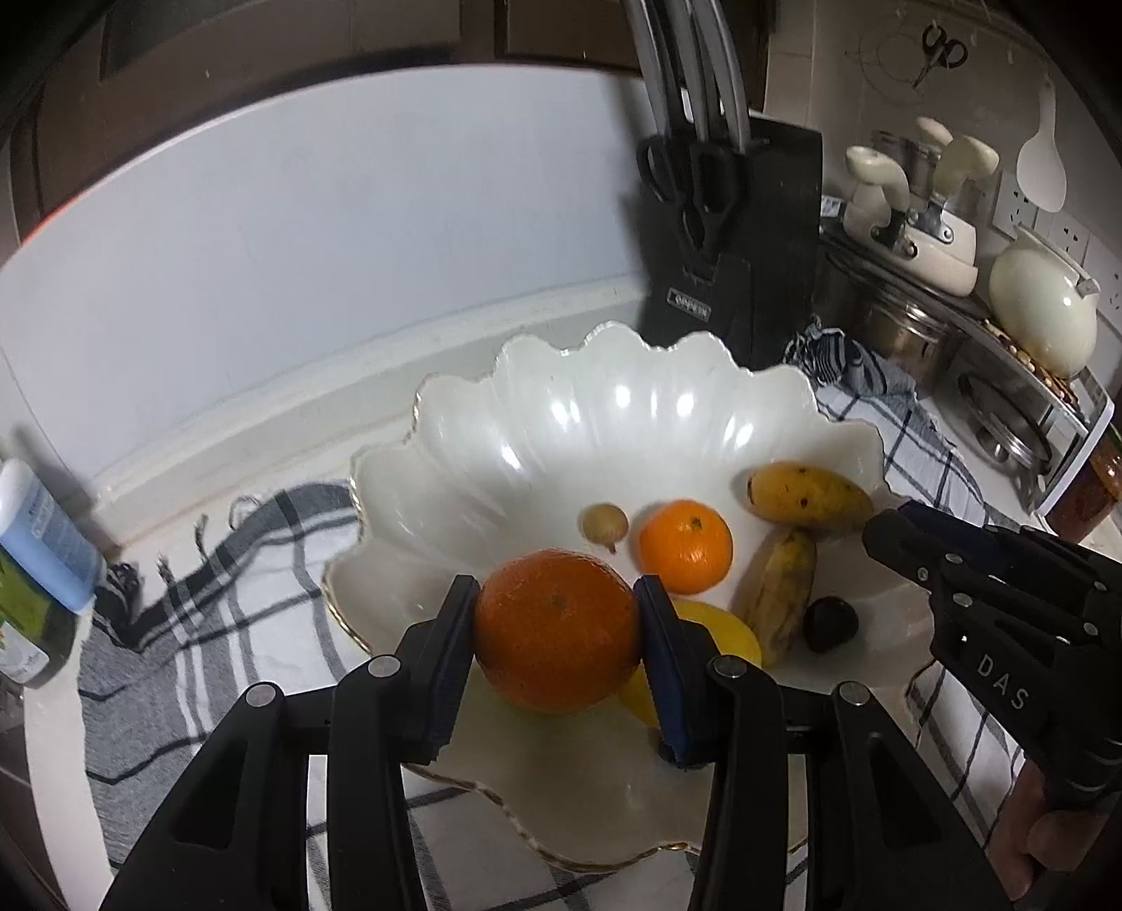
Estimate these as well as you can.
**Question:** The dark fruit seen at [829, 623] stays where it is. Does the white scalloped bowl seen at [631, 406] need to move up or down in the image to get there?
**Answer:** Down.

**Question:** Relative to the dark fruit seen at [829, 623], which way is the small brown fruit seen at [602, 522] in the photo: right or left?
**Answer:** Left.

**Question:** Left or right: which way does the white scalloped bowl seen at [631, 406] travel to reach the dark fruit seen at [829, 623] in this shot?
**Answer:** Right.

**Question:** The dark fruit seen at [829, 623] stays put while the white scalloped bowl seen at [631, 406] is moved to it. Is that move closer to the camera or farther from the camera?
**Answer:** Closer.

